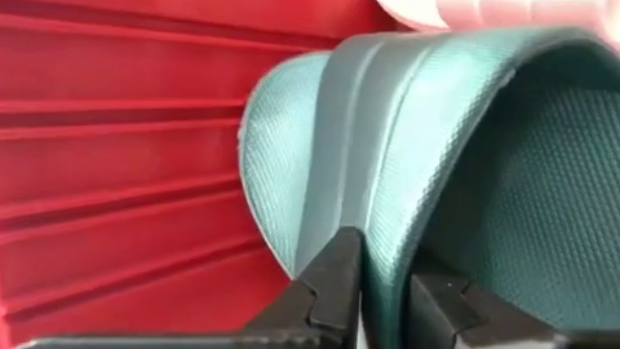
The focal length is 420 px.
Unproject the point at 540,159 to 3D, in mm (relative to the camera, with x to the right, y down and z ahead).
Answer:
(66, -4, 114)

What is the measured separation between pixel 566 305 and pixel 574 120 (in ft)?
0.175

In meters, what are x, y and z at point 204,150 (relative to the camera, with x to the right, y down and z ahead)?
(-0.040, -0.009, 0.165)

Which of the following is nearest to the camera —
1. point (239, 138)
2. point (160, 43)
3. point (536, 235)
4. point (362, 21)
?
point (536, 235)

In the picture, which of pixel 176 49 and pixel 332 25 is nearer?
pixel 176 49

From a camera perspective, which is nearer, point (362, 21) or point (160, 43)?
point (160, 43)

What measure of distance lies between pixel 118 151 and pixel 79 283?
4.5 centimetres

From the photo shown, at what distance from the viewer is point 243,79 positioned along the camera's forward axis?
0.557 feet

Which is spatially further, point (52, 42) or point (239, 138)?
point (239, 138)

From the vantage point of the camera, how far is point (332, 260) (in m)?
0.082

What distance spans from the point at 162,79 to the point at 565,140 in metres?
0.128

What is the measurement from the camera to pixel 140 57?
0.141 metres

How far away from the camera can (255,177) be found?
151 mm

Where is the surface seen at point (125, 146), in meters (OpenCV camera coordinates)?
(-0.061, -0.009, 0.144)

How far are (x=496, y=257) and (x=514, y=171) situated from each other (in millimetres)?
28

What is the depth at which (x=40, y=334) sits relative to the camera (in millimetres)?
135

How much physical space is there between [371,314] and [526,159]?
6.7 cm

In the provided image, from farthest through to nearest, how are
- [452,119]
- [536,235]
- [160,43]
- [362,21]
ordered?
[362,21]
[160,43]
[536,235]
[452,119]

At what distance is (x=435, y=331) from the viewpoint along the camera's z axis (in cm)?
6.4

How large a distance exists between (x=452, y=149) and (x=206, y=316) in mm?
136

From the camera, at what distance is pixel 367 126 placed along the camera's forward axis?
0.106 meters

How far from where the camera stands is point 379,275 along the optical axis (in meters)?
0.084

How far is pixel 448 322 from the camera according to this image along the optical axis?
5.9 cm
